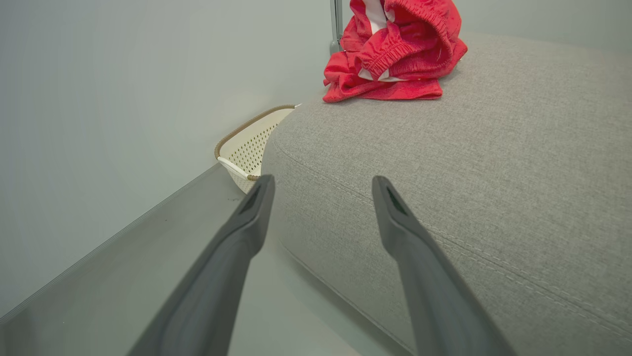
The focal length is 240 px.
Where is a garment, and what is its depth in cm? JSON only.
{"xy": [405, 47], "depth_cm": 27.8}
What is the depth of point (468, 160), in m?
0.225
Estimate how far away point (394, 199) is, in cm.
9.1
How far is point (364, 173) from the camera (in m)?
0.249
